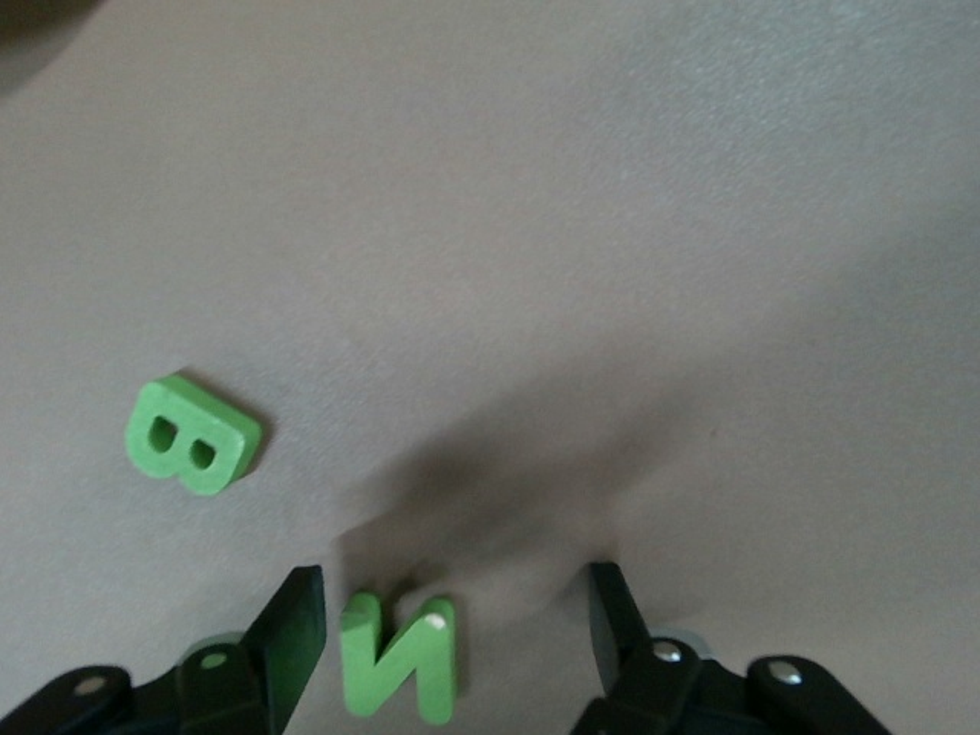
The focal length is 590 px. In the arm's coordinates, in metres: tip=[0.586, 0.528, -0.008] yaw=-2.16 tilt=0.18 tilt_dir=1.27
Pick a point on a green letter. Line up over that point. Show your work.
Green letter: pixel (423, 646)
Going straight down, the gripper lands at: (454, 585)
Error right in the image ≈ -0.005 m
Error up in the image ≈ -0.009 m
Image right, in the arm's axes = (cos(yaw), sin(yaw)) = (cos(-2.16), sin(-2.16)) = (-0.556, -0.831)
Image up, in the arm's axes = (-sin(yaw), cos(yaw)) = (0.831, -0.556)
Move = error right * image right + error up * image up = -0.005 * (-0.556, -0.831) + (-0.009) * (0.831, -0.556) = (-0.005, 0.009) m
Target = tip + move = (0.586, 0.528) + (-0.005, 0.009) = (0.581, 0.537) m
Length of the move = sqrt((-0.005)^2 + 0.009^2) = 0.010 m
Lined up before the move (within 0.02 m)? 0.010 < 0.02, so yes
